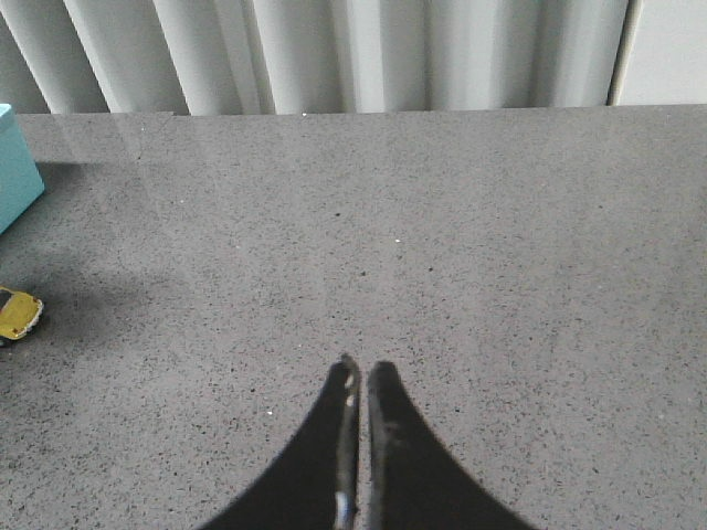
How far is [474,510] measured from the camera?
64 mm

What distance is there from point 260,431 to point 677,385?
28.4cm

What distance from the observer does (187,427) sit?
1.250 feet

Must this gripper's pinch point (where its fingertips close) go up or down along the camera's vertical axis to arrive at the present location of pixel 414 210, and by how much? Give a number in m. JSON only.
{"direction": "up", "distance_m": 0.074}

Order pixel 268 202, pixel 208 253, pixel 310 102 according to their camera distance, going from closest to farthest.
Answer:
1. pixel 208 253
2. pixel 268 202
3. pixel 310 102

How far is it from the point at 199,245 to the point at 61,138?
33.3 centimetres

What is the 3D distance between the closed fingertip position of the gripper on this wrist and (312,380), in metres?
0.292

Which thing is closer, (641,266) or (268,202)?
(641,266)

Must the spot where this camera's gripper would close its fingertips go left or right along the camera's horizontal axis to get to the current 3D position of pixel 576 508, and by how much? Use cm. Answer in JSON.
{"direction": "right", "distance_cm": 12.6}

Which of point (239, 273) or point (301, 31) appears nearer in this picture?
point (239, 273)

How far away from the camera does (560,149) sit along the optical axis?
1.926 feet

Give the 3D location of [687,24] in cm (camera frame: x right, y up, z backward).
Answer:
(34.2, 23.7, -56.4)

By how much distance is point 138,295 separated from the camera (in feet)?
1.590

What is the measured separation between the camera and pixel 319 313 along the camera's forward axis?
17.65 inches

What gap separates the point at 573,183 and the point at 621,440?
0.276m

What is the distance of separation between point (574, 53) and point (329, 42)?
28.4cm

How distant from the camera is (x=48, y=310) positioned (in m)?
0.480

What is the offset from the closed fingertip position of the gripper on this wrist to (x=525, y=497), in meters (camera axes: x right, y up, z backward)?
(0.099, -0.113, -0.207)

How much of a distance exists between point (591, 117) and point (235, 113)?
0.454 meters

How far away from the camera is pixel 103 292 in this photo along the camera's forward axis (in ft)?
1.614

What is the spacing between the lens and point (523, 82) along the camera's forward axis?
0.659 meters

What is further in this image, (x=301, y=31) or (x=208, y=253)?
(x=301, y=31)

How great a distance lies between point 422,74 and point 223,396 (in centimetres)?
46.1

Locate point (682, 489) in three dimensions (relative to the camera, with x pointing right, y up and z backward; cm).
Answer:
(18.9, -13.8, -31.8)

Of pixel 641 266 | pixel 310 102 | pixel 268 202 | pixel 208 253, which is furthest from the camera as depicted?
pixel 310 102

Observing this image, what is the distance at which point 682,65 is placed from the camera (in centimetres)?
59.5

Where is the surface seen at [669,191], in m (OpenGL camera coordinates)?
(0.296, 0.058, -0.517)
